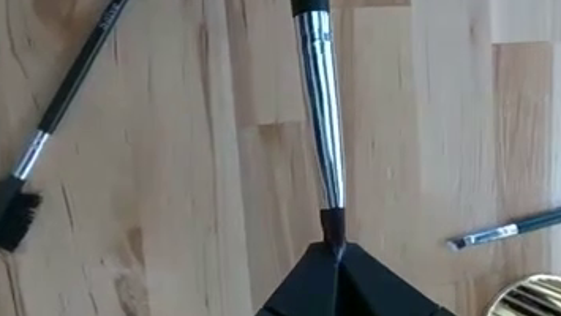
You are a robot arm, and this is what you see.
- In this image, which is closer: point (109, 81) or point (329, 308)?
A) point (329, 308) B) point (109, 81)
- A
- Let me know the depth of point (210, 147).
A) 8.8 inches B) 14.0 inches
- A
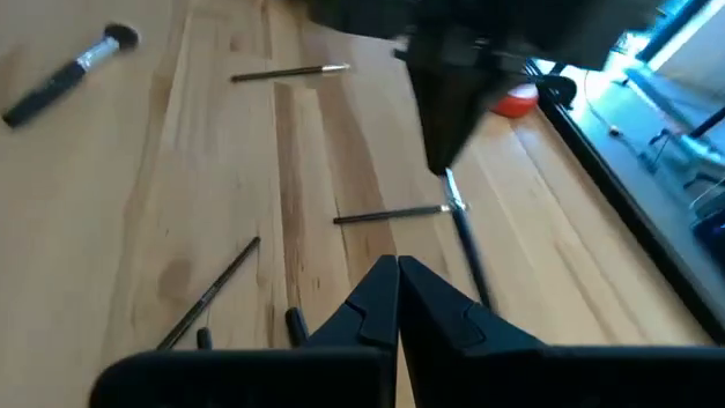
- In this image, which is closer: point (643, 194) or point (685, 257)?
A) point (685, 257) B) point (643, 194)
- A
- Let me know the depth of point (603, 220).
A) 17.0 inches B) 25.2 inches C) 37.4 inches D) 55.6 inches
- A
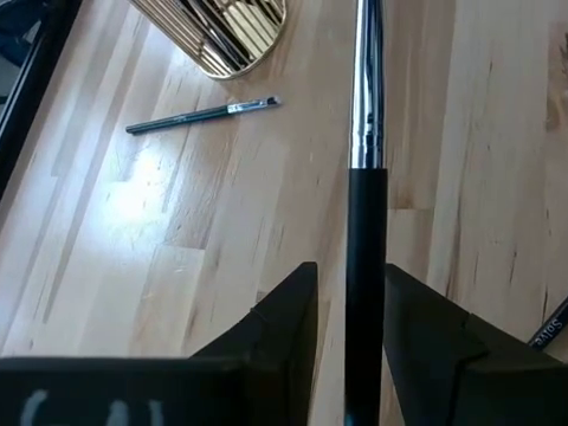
- In this image, which is closer: point (86, 56) or point (400, 238)?
A) point (86, 56) B) point (400, 238)
- B
- Let me know the depth of point (102, 344).
A) 10.2 inches B) 6.1 inches
- A
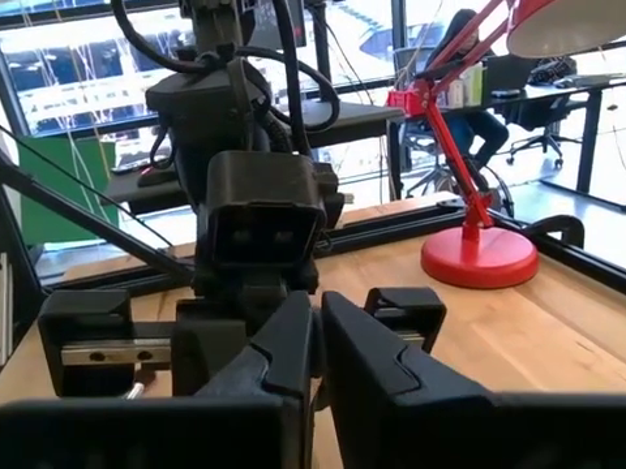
- In this image, which is closer: point (611, 435) or point (90, 391)?
A) point (90, 391) B) point (611, 435)
- B
- Let me know the depth of point (566, 71).
A) 222.1 inches B) 55.6 inches C) 111.1 inches D) 27.8 inches
- C
